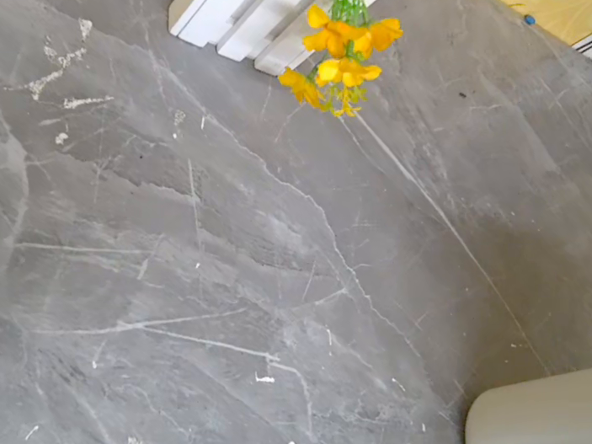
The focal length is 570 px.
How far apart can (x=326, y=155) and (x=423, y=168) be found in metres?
0.10

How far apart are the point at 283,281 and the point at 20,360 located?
15.9 cm

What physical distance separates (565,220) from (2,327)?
521 mm

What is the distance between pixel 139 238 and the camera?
285mm

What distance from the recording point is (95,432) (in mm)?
240

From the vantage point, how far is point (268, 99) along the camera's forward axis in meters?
0.38

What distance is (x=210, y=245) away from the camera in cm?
31.3

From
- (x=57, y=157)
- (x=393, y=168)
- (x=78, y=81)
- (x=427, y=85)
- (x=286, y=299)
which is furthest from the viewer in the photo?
(x=427, y=85)

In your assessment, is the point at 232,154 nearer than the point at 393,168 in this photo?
Yes

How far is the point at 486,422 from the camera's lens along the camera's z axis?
1.261 ft

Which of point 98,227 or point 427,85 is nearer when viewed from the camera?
point 98,227

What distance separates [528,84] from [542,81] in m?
0.03

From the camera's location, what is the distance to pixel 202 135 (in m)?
0.33

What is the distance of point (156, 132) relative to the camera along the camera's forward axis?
312mm

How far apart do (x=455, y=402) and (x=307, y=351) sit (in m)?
0.13

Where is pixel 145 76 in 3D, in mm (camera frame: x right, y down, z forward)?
(-89, -78, 319)

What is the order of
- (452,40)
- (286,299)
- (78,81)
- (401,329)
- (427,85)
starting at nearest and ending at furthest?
(78,81)
(286,299)
(401,329)
(427,85)
(452,40)

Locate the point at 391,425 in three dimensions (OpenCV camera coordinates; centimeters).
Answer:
(5.5, 11.8, 36.0)

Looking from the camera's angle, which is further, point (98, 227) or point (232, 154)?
point (232, 154)

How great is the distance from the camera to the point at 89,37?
11.87 inches

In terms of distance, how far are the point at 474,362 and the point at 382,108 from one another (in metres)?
0.19

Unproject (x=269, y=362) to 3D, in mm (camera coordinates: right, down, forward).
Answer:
(-17, 74, 315)

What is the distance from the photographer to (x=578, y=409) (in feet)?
1.12
